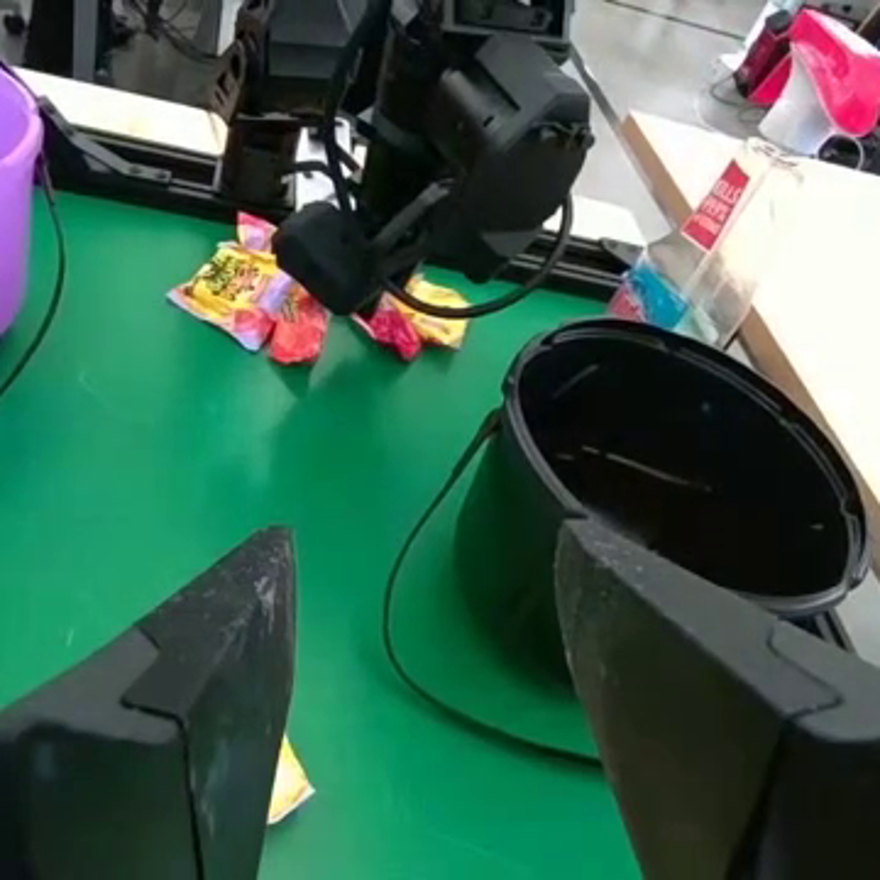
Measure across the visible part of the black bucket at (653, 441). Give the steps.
Actual size ≈ 19.2 cm
Edge pixels: (458, 524), (827, 437)
Apparent size = √((827 - 458)² + (524 - 437)²) = 379 px
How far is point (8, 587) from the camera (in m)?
0.377
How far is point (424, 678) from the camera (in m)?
0.398
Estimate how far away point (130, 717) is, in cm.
5.9
